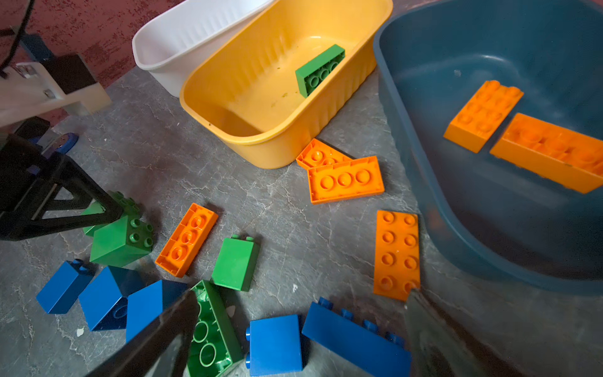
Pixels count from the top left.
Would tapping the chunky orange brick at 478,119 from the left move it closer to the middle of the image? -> No
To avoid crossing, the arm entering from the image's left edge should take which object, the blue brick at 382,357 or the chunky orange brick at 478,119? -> The blue brick
